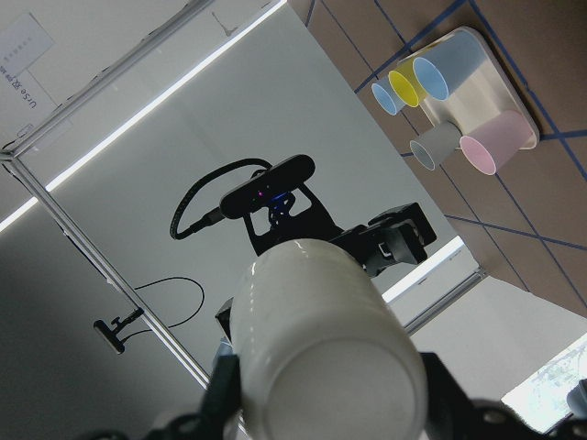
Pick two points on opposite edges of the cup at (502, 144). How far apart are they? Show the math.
True size ≈ 6.5 cm
Endpoints: (482, 125), (513, 155)
Apparent size = √((513 − 482)² + (155 − 125)²) = 43 px
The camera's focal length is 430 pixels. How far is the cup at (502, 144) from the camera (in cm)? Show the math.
Depth = focal length × true size ÷ apparent size = 430 × 6.5 ÷ 43 = 65.0 cm
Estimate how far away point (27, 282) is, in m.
2.24
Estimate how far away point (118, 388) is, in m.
2.35
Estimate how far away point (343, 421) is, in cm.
13.2
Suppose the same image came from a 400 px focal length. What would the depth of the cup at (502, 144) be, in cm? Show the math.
Depth = focal length × true size ÷ apparent size = 400 × 6.5 ÷ 43 = 60.5 cm
